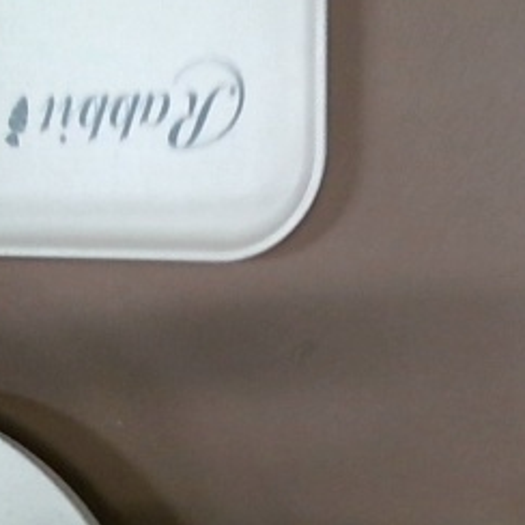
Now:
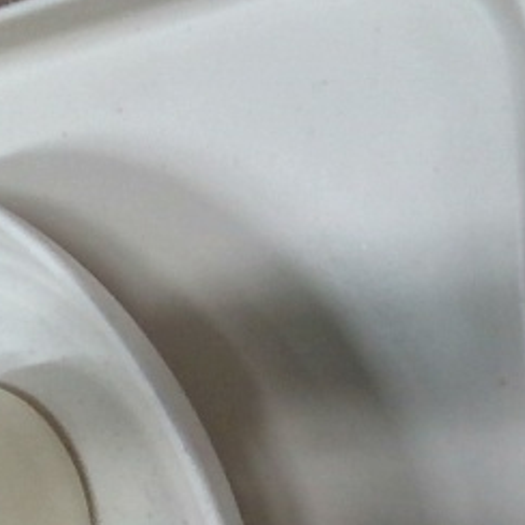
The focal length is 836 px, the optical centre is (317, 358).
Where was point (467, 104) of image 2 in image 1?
out of view
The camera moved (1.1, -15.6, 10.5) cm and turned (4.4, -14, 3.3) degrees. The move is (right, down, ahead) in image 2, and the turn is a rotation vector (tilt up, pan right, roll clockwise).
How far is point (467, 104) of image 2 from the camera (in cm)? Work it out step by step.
Same point in image 1: out of view, so can't triangulate
Depth ≈ 13.6 cm
